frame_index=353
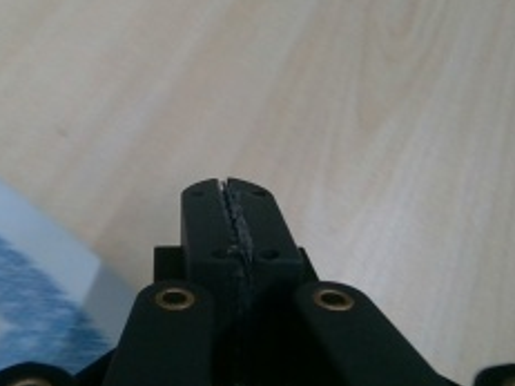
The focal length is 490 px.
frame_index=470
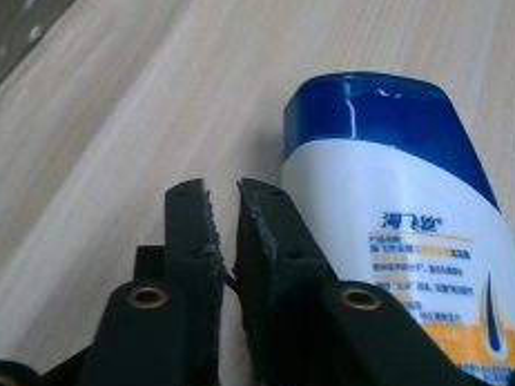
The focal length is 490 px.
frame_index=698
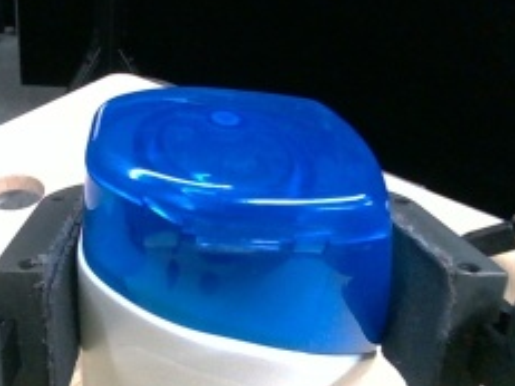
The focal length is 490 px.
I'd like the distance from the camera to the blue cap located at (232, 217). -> 6.7 centimeters
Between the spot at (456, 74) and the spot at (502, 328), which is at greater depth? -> The spot at (456, 74)
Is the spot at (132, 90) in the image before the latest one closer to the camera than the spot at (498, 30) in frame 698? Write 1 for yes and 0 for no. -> 1
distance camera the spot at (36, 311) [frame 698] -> 6.6 centimeters
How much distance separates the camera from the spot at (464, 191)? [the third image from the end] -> 18.4 centimeters
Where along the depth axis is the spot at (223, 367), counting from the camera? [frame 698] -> 7.2 centimeters
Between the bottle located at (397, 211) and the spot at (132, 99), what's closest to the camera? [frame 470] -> The bottle located at (397, 211)
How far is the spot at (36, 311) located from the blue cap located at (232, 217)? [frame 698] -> 3.2 centimeters
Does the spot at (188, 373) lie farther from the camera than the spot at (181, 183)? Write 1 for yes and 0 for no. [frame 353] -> 0
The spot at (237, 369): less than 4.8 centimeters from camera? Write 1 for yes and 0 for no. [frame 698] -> 0
